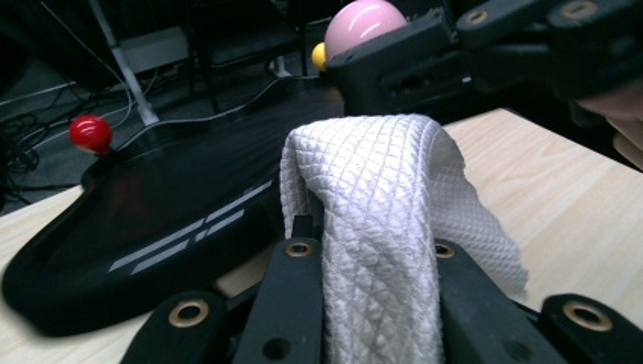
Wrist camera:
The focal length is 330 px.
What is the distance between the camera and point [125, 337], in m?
Point [125, 337] sits about 0.299 metres away.
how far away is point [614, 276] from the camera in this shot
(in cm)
Around 31.8 centimetres.
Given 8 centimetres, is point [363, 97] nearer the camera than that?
No
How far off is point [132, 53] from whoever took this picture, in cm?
Its depth is about 145.1 centimetres.
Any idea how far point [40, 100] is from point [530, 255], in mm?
I get 2316 millimetres.
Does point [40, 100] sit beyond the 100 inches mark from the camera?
No
